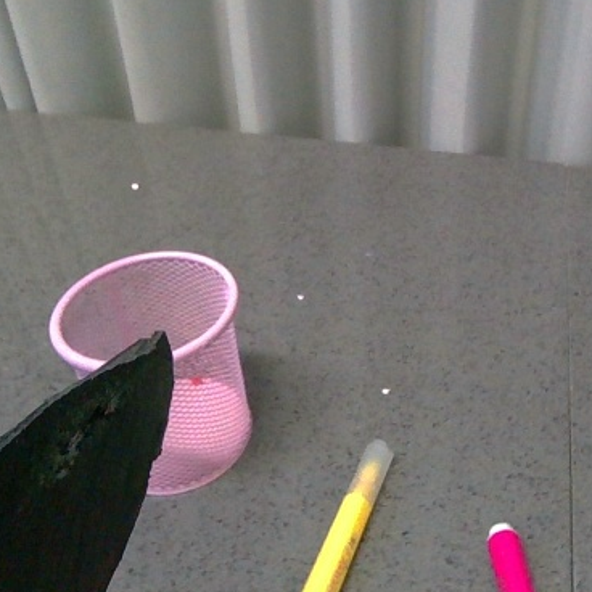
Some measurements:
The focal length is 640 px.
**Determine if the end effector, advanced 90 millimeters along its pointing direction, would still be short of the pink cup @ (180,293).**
Yes.

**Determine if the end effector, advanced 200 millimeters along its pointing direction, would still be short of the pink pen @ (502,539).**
No.

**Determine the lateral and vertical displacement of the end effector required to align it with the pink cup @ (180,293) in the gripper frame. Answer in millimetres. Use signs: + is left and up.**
(117, -138)

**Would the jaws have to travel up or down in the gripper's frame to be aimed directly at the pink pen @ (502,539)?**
down

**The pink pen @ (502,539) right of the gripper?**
Yes.

